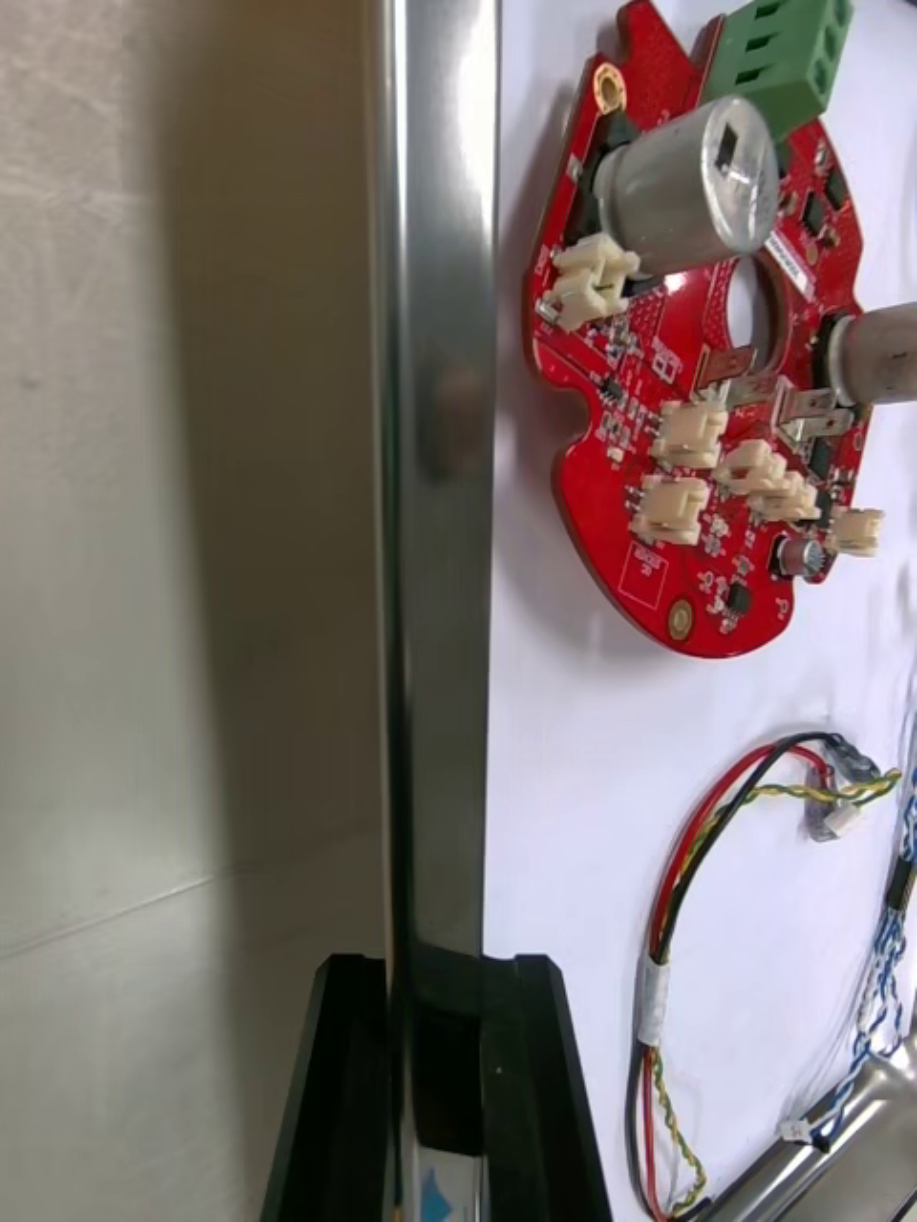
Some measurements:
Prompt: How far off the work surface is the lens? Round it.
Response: 10 cm

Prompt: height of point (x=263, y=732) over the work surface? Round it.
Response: 0 cm

